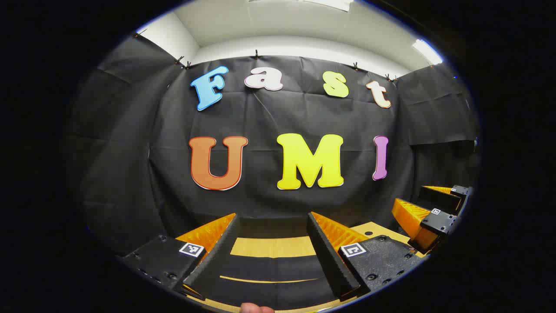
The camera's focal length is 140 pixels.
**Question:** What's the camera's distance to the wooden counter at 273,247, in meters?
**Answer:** Approx. 0.563 meters.

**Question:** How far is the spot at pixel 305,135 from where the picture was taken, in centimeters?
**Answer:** Approx. 65.6 centimeters.

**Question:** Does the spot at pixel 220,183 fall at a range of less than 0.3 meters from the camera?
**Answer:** Nope.

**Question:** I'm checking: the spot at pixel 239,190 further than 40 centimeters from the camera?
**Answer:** Yep.

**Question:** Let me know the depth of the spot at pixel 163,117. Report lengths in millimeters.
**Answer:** Approx. 578 millimeters.

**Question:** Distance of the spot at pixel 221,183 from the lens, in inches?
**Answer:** Approx. 24.0 inches.

